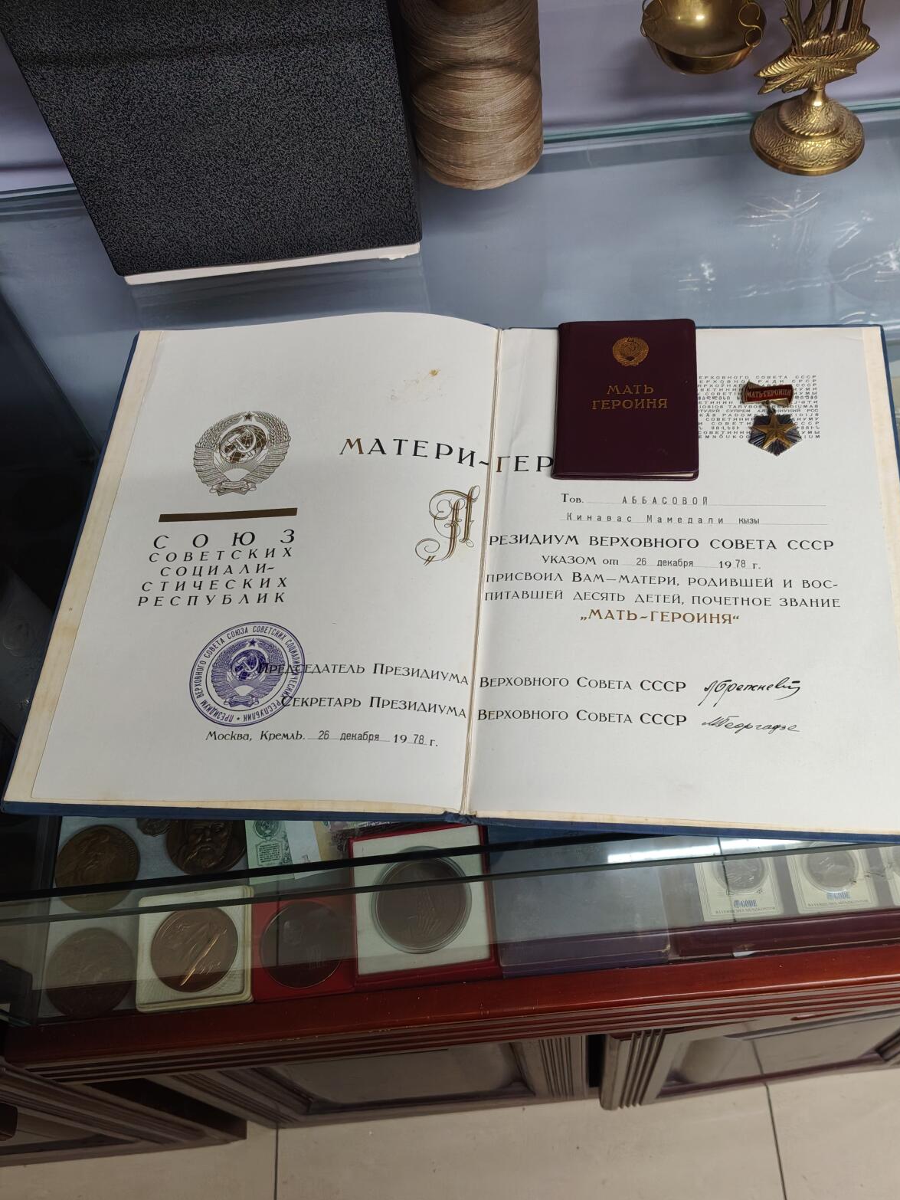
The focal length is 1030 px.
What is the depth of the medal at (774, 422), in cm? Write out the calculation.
Endpoints: (774, 384), (774, 455)
Actual size ≈ 3.7 cm
Size in the image = 455 - 384 = 71 px
Distance from the camera = focal length · actual size / size in the image = 1030 · 3.7 / 71 = 53.7 cm
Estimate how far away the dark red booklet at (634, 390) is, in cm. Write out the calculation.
Endpoints: (625, 321), (625, 480)
Actual size ≈ 8.5 cm
Size in the image = 480 - 321 = 159 px
Distance from the camera = focal length · actual size / size in the image = 1030 · 8.5 / 159 = 55.1 cm
